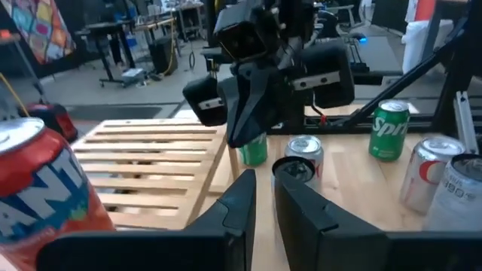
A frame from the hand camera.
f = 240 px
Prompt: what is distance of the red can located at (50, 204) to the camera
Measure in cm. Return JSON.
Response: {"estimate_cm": 15.7}

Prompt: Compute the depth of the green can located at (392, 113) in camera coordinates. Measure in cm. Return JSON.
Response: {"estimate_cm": 47.3}

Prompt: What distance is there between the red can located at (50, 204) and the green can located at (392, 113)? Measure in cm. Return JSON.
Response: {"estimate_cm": 53.2}

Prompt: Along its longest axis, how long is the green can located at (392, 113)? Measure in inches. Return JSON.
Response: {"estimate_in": 5.1}

